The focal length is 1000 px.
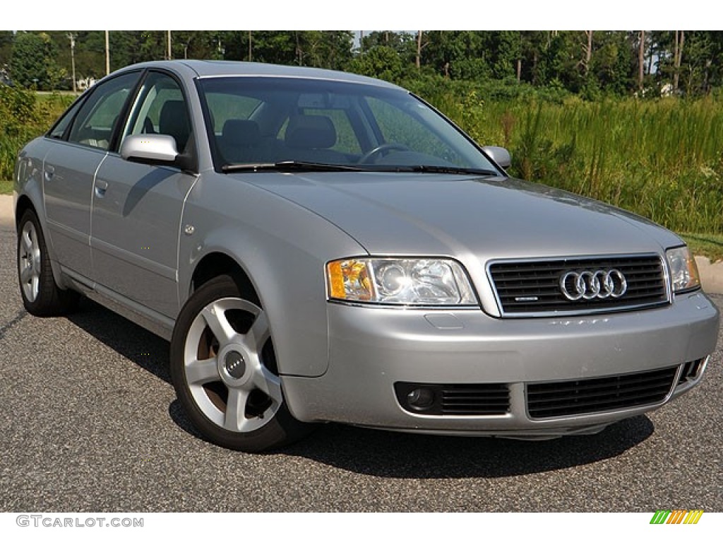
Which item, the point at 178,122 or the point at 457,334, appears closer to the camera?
the point at 457,334

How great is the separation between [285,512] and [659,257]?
171cm

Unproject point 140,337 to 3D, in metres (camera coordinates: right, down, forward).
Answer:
(-1.30, 0.39, 5.86)

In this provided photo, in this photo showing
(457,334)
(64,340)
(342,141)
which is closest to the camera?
(457,334)

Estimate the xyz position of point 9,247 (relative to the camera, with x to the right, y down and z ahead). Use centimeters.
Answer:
(-330, -23, 936)

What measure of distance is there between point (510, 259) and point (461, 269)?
182mm

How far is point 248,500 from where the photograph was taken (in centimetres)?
344

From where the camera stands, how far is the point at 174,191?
4.42 metres

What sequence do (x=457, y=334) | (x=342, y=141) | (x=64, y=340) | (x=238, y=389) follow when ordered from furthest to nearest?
1. (x=64, y=340)
2. (x=342, y=141)
3. (x=238, y=389)
4. (x=457, y=334)

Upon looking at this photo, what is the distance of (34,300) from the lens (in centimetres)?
625

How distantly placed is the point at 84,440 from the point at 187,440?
16.2 inches

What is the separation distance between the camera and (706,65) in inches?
2470

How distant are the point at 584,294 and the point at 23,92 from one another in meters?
15.3

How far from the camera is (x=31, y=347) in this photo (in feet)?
18.2

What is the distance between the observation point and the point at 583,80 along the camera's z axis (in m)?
74.4

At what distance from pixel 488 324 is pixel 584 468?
0.93 m

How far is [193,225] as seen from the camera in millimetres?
4188

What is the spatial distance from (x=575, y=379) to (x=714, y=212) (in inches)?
327

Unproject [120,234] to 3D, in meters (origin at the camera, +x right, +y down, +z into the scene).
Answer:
(-1.17, -0.18, 4.85)

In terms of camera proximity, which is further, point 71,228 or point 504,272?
point 71,228

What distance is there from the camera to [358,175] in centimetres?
435

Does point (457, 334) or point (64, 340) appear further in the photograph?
point (64, 340)

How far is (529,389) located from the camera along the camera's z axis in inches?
134
